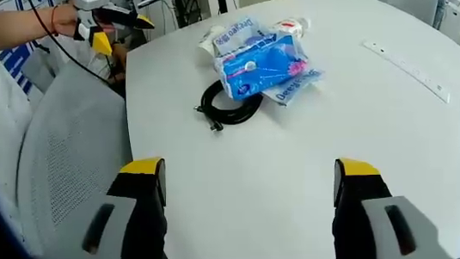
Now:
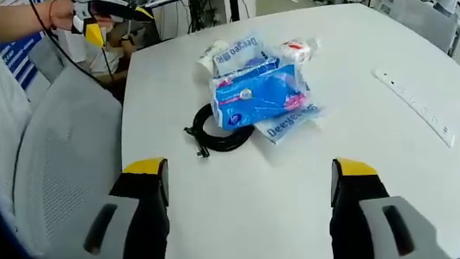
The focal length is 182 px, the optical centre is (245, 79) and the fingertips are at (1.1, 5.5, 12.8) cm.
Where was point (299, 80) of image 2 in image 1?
[298, 49]
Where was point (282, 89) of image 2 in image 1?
[283, 58]
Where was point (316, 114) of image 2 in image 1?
[317, 78]
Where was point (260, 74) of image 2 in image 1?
[261, 47]
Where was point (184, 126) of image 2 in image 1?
[193, 106]
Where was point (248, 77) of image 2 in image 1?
[250, 51]
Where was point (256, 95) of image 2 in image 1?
[260, 66]
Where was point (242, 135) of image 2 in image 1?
[251, 105]
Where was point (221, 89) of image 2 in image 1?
[227, 62]
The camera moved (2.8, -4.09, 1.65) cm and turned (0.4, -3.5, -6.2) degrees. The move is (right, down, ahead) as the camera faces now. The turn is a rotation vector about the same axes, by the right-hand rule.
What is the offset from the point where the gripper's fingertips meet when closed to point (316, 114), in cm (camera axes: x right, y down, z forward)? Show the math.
In image 1: (317, 78)
Lens distortion: too large to triangulate
Depth ≈ 25.6 cm
Right of the camera ≈ 10.7 cm
Down from the camera ≈ 5.3 cm
From the fingertips = (right, down, depth) - fingertips = (10.7, 5.3, 25.6) - (1.1, 5.5, 12.8) = (9.6, -0.2, 12.8) cm
Between the fingers? no
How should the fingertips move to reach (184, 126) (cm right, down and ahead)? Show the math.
In image 1: (193, 106)
Lens distortion: too large to triangulate
Depth ≈ 30.1 cm
Right of the camera ≈ -10.8 cm
Down from the camera ≈ 8.3 cm
From the fingertips = (right, down, depth) - fingertips = (-10.8, 8.3, 30.1) - (1.1, 5.5, 12.8) = (-11.9, 2.8, 17.3) cm
Between the fingers? no
